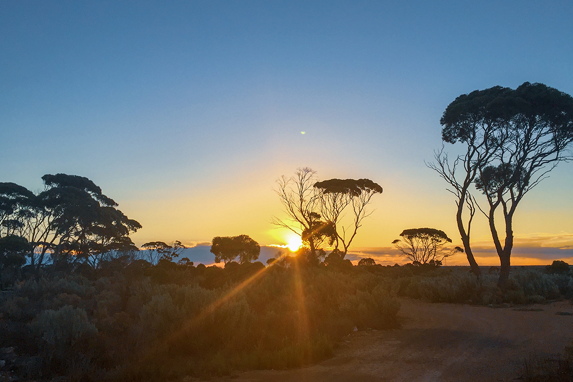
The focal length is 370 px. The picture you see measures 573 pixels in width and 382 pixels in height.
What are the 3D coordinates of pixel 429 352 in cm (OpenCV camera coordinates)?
(328, 370, 832)

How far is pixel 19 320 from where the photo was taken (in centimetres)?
964

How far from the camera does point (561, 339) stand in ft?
28.7

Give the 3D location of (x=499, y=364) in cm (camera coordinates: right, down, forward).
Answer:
(406, 331, 689)

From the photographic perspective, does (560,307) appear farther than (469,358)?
Yes

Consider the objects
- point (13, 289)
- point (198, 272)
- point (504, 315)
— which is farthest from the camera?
point (198, 272)

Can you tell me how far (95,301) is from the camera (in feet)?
39.7

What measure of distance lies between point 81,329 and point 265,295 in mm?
7449

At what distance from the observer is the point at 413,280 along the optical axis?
73.1 ft

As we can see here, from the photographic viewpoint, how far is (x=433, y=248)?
126 ft

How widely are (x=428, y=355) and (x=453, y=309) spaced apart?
835cm

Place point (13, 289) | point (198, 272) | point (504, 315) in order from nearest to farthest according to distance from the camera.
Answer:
point (504, 315)
point (13, 289)
point (198, 272)

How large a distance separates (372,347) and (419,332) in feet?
7.14

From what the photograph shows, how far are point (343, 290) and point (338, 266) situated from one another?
13.6 m

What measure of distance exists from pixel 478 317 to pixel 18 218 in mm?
36267

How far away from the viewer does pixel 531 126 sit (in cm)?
1839

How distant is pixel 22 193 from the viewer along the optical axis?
32623 mm

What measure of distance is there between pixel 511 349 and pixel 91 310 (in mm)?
11394

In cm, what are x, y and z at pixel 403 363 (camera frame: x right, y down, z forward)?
(243, 359, 757)

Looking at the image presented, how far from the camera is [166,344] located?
319 inches

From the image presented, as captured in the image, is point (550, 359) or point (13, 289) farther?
point (13, 289)

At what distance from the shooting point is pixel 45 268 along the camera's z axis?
107ft

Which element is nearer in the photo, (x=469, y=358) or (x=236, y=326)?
(x=469, y=358)
